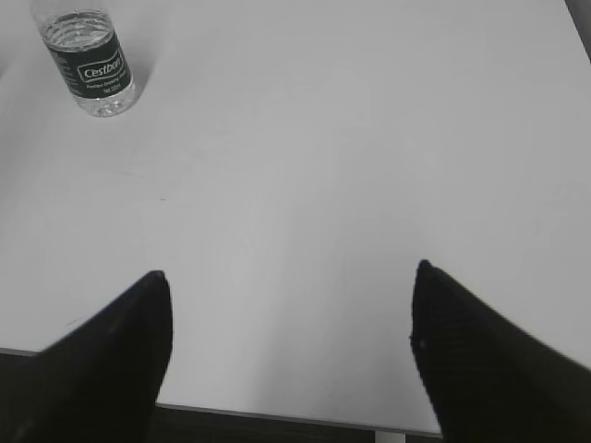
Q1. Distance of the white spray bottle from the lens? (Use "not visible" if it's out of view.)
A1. not visible

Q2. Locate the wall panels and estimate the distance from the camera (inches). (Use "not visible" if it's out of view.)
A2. not visible

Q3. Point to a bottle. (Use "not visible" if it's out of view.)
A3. column 88, row 55

